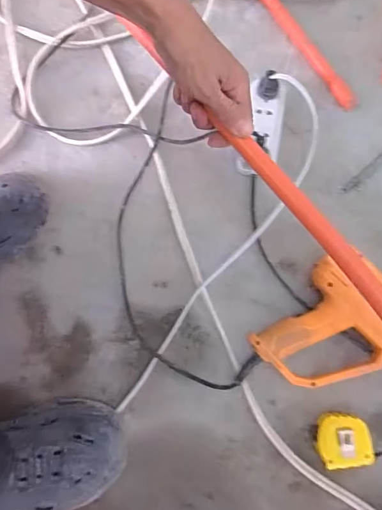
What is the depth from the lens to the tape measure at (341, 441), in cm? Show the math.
Edge pixels: (315, 442), (372, 442)
Actual size across the view: about 7.1 cm
Apparent size = 372 - 315 = 57 px
Focal length: about 410 px
Depth = focal length * actual size / apparent size = 410 * 7.1 / 57 = 51.1 cm
